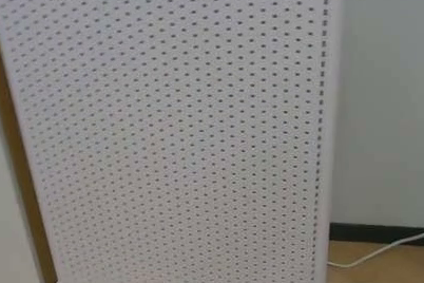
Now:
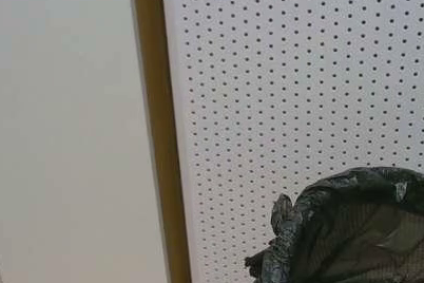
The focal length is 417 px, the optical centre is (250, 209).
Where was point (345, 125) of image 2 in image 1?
[148, 150]
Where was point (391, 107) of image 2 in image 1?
[180, 136]
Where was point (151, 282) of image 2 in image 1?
[22, 278]
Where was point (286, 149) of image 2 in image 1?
[107, 169]
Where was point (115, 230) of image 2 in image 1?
out of view
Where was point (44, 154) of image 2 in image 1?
out of view
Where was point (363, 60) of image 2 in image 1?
[153, 100]
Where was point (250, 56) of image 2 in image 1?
[68, 95]
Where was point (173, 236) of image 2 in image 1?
[37, 238]
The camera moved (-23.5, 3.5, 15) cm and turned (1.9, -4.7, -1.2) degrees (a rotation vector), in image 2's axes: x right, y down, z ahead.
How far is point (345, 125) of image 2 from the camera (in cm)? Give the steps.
In image 1: (148, 150)
Lens distortion: small
Corrected for the turn = (148, 150) rotated by (-1.9, 4.7, 1.2) degrees = (185, 163)
Parallax in x = 185 - 345 = -160 px
Pixels from centre = 185 - 250 = -65 px
Depth = (focal length · move right - pixels from centre · move ahead) / parallax = (417 · (-23.5) - (-65) · 15) / (-160) = (-9799.5 - (-975)) / (-160) = -8824.5 / (-160) = 55.2 cm
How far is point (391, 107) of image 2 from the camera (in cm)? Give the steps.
In image 1: (180, 136)
Lens distortion: small
Corrected for the turn = (180, 136) rotated by (-1.9, 4.7, 1.2) degrees = (216, 150)
Parallax in x = 216 - 391 = -175 px
Pixels from centre = 216 - 250 = -34 px
Depth = (focal length · move right - pixels from centre · move ahead) / parallax = (417 · (-23.5) - (-34) · 15) / (-175) = (-9799.5 - (-510)) / (-175) = -9289.5 / (-175) = 53.1 cm
